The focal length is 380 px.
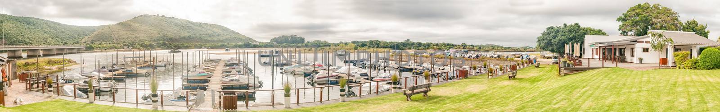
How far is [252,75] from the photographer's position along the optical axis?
184ft

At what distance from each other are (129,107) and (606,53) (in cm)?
3944

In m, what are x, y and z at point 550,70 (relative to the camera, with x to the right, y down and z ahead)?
(13.46, 1.03, 26.67)

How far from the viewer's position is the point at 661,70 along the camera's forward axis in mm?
19422

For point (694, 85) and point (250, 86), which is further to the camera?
point (250, 86)

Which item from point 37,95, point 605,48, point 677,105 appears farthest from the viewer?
point 605,48

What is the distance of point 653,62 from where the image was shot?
28844 millimetres

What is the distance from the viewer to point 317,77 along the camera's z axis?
47312 mm

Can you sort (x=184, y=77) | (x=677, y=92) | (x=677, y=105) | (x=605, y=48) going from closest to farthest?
(x=677, y=105) < (x=677, y=92) < (x=605, y=48) < (x=184, y=77)

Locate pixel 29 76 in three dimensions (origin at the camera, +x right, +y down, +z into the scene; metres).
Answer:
(-20.79, 1.29, 23.78)

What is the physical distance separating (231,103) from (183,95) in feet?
70.1

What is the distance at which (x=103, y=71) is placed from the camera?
55.2 meters

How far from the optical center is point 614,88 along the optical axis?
43.9 feet

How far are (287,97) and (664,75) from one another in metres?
16.2

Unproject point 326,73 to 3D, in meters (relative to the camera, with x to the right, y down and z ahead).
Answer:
(-4.43, 2.32, 49.22)

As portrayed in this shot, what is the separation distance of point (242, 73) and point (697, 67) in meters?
56.3

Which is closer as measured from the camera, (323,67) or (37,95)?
(37,95)

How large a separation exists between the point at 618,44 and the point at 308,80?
117ft

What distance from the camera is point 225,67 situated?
67.1m

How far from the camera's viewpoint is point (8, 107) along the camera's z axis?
46.8ft

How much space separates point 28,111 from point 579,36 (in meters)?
64.6

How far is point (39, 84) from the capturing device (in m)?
23.8

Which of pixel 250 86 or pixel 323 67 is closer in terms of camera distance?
pixel 250 86
